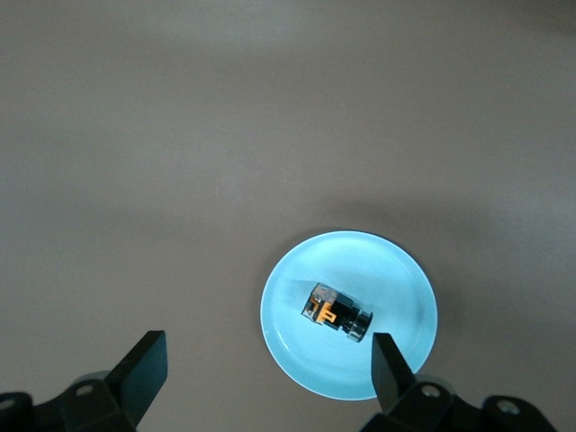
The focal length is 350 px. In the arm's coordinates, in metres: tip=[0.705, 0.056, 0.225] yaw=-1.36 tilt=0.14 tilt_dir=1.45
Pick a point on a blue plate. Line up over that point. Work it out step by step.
Blue plate: pixel (361, 265)
Going straight down, the gripper lands at: (308, 266)
Error right in the image ≈ 0.058 m
Error up in the image ≈ 0.003 m
Image right, in the arm's axes = (cos(yaw), sin(yaw)) = (cos(-1.36), sin(-1.36)) = (0.209, -0.978)
Image up, in the arm's axes = (-sin(yaw), cos(yaw)) = (0.978, 0.209)
Move = error right × image right + error up × image up = 0.058 × (0.209, -0.978) + 0.003 × (0.978, 0.209) = (0.015, -0.056) m
New position = tip + move = (0.705, 0.056) + (0.015, -0.056) = (0.720, 0.000) m
Distance to move = √(0.015² + (-0.056)²) = 0.058 m
Lined up before moving (within 0.02 m)? 0.058 ≥ 0.02, so no
